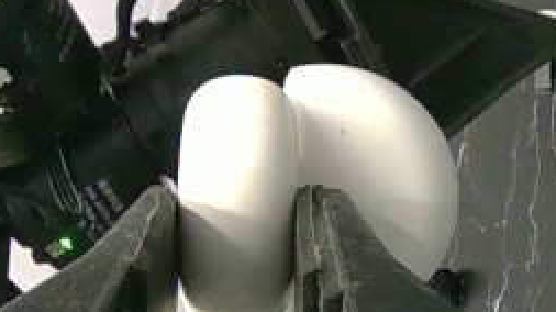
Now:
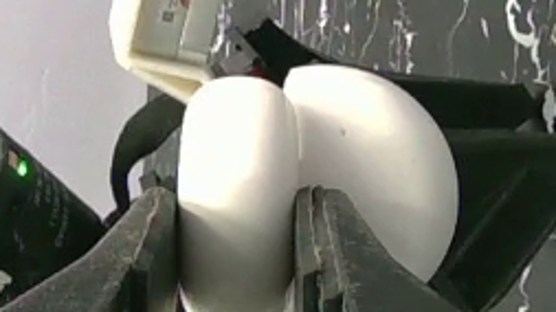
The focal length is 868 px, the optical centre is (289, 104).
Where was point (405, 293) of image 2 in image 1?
on the gripper
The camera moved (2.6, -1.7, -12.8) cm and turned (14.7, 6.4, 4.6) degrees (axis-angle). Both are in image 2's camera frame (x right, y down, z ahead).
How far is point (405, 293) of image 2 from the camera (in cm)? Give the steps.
In image 1: it moves with the camera, so can't triangulate
Depth by eye ≈ 9.5 cm
